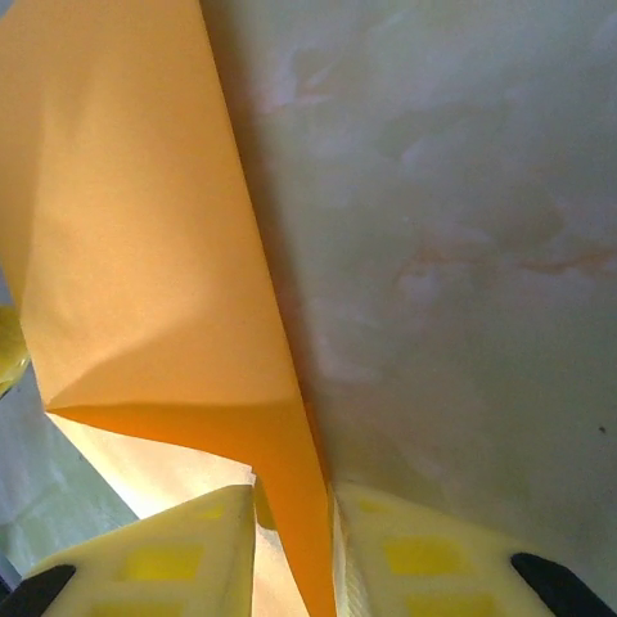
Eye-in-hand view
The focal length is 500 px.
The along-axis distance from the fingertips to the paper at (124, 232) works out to 4.3 centimetres.
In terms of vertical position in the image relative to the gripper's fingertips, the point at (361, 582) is further down.
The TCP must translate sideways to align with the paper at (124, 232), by 3.8 centimetres left.
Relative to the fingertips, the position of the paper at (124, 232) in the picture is higher.
